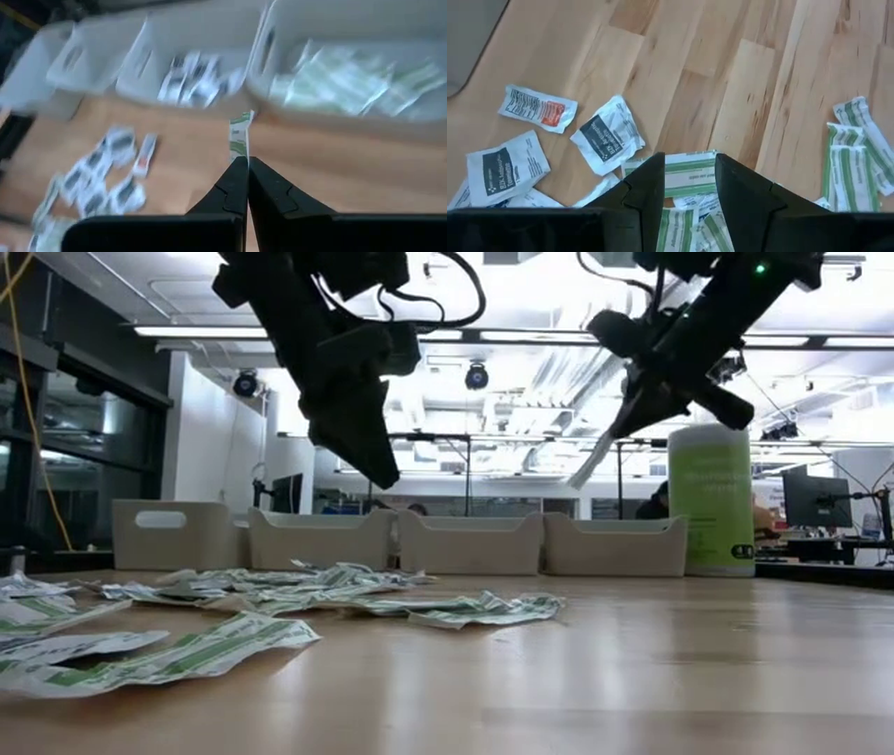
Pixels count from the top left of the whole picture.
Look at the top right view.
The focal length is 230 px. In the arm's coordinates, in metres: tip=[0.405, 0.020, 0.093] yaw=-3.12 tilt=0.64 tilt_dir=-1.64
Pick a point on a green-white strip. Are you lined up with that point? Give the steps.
Green-white strip: pixel (688, 176)
Spot straight below the gripper: (678, 179)
Gap right in the picture ≈ 0.008 m
Gap up in the picture ≈ 0.003 m
Picture right, in the arm's axes = (cos(yaw), sin(yaw)) = (cos(-3.12), sin(-3.12)) = (-1.000, -0.022)
Picture up, in the arm's axes = (-sin(yaw), cos(yaw)) = (0.022, -1.000)
Move = gap right × picture right + gap up × picture up = 0.008 × (-1.000, -0.022) + 0.003 × (0.022, -1.000) = (-0.008, -0.003) m
Target = tip + move = (0.405, 0.020) + (-0.008, -0.003) = (0.397, 0.017) m
Distance to move = √((-0.008)² + (-0.003)²) = 0.009 m
Lined up (within 0.02 m)? 0.009 < 0.02, so yes
